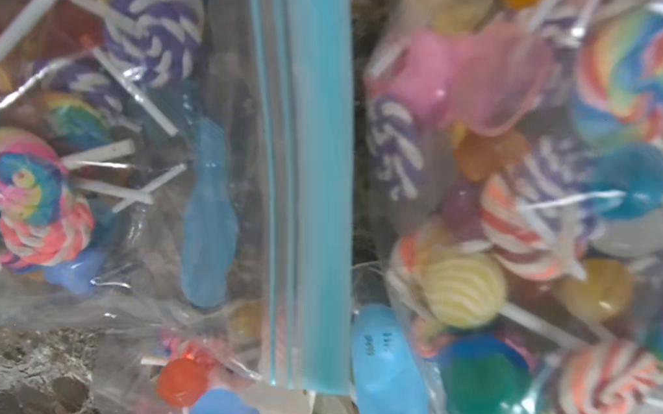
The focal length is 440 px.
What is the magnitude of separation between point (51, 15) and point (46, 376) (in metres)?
0.135

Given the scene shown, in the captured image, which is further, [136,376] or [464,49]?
[136,376]

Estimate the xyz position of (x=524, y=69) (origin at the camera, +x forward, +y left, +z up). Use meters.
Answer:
(0.093, -0.039, 0.025)

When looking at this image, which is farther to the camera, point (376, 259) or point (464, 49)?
point (376, 259)

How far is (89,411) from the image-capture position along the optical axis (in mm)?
172

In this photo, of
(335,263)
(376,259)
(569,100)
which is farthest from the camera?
(376,259)

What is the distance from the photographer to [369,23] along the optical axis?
0.125 metres

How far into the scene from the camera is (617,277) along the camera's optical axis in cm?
10.0

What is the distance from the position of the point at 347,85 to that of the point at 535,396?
0.084 meters

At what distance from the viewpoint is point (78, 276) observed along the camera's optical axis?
12.4 cm

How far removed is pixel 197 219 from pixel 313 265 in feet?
0.115

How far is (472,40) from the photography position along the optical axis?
0.096 m

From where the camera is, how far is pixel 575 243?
3.87 inches

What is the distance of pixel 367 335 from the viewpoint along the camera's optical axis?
0.432 feet

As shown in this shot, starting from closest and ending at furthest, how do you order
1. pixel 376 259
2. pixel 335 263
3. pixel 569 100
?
1. pixel 569 100
2. pixel 335 263
3. pixel 376 259

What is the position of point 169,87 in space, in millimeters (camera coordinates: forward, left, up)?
(116, 42, 28)

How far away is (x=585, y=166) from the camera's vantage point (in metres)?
0.096

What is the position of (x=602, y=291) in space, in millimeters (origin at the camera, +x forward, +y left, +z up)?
(100, -62, -19)

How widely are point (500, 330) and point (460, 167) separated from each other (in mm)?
38

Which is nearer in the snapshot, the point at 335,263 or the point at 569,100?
the point at 569,100

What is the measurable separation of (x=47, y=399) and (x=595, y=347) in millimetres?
201

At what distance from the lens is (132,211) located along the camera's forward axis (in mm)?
122

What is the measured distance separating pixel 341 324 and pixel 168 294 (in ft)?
0.167
